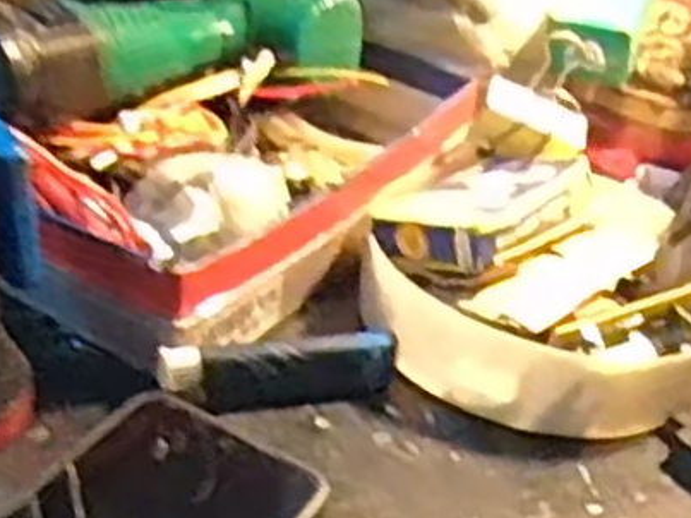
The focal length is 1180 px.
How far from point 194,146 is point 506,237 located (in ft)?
0.39

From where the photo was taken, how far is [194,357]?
39.2 cm

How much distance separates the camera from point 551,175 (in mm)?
451

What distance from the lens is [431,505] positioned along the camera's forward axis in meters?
0.37

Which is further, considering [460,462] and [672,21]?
[672,21]

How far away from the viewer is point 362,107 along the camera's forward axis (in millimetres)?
554

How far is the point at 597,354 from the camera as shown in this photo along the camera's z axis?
1.283 feet

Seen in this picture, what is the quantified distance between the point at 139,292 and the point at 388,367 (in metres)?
0.09

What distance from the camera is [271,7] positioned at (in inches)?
18.64

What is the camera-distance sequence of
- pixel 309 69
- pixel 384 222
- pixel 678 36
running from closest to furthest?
pixel 384 222 < pixel 309 69 < pixel 678 36

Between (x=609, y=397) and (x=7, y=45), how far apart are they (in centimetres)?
22.9

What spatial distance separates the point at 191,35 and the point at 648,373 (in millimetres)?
214

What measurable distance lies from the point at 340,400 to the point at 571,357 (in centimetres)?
8.1

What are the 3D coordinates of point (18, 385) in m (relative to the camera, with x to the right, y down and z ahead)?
(-0.109, 0.042, 0.392)

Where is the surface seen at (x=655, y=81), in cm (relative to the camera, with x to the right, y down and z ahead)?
(13.5, -7.7, 51.8)

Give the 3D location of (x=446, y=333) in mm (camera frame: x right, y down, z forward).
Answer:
(34, 25, 398)

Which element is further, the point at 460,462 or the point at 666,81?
the point at 666,81

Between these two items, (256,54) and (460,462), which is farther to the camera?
(256,54)

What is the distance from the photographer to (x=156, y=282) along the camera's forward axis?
39.0 cm

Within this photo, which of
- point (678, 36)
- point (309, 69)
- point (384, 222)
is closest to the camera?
point (384, 222)

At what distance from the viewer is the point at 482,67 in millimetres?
514

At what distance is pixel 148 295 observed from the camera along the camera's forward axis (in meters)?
0.39

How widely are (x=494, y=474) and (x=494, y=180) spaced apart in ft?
0.40
